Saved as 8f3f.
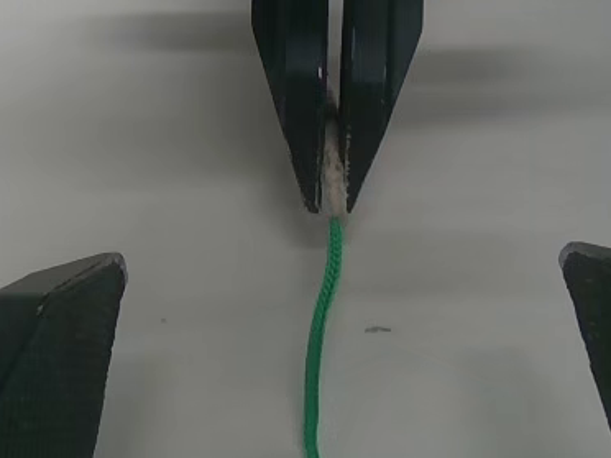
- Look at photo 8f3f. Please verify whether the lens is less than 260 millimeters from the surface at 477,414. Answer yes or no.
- Yes
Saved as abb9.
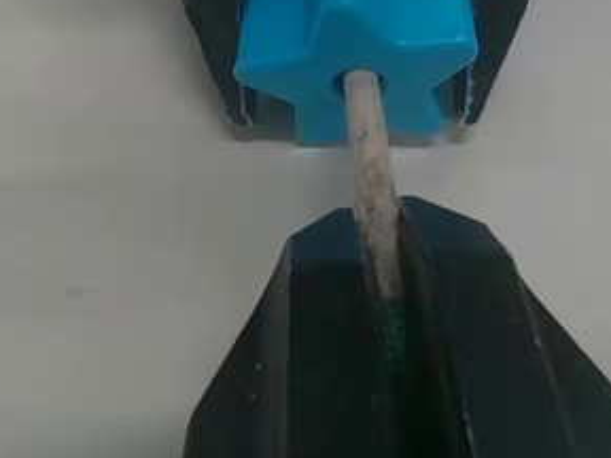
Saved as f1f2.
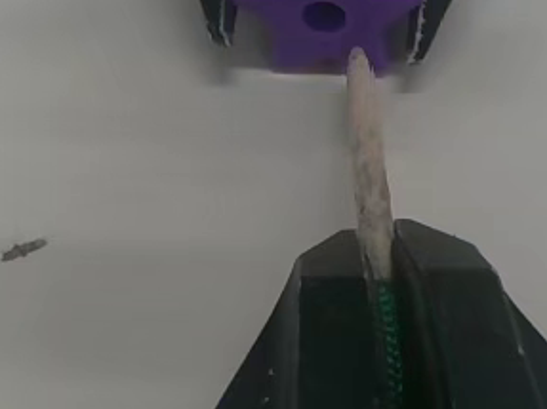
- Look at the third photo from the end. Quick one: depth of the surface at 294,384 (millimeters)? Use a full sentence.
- The surface at 294,384 has a depth from the camera of 133 millimeters.
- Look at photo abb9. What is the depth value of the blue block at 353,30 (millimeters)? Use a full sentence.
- From where the picture was taken, the blue block at 353,30 is about 107 millimeters away.
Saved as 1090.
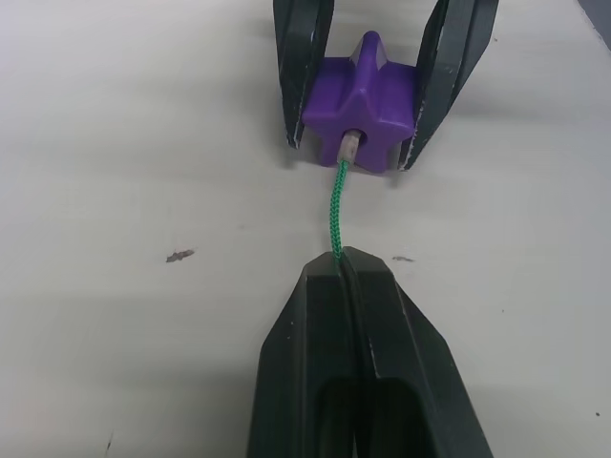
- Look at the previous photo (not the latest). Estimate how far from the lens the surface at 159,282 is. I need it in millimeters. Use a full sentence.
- The estimated depth of the surface at 159,282 from the camera is 127 millimeters.
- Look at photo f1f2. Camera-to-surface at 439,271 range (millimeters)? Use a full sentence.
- The surface at 439,271 appears at a camera distance of 76 millimeters.
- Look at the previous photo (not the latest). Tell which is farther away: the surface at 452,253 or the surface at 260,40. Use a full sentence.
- Given the surface at 452,253 and the surface at 260,40, the farther one from the lens is the surface at 260,40.
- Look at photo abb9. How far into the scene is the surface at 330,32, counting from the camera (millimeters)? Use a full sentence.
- The distance between the camera and the surface at 330,32 comes out to 108 millimeters.
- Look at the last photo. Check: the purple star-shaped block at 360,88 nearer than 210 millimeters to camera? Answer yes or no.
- Yes
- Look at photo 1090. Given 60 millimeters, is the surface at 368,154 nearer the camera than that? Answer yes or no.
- No
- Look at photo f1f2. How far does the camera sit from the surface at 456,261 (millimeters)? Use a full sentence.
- The z-distance from the camera to the surface at 456,261 is 77 millimeters.
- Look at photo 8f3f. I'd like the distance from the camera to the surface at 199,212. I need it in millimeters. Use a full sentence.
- Measured from the camera, the surface at 199,212 is 157 millimeters away.
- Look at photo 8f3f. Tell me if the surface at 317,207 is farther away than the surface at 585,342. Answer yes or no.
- Yes
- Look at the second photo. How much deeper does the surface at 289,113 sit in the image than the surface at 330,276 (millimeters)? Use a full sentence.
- Along the optical axis, the surface at 289,113 is offset behind the surface at 330,276 by 61 millimeters.
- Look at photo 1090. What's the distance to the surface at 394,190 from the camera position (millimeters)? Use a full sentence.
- Measured from the camera, the surface at 394,190 is 130 millimeters away.
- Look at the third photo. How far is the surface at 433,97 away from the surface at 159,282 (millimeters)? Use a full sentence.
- Between the surface at 433,97 and the surface at 159,282, the distance is 62 millimeters.
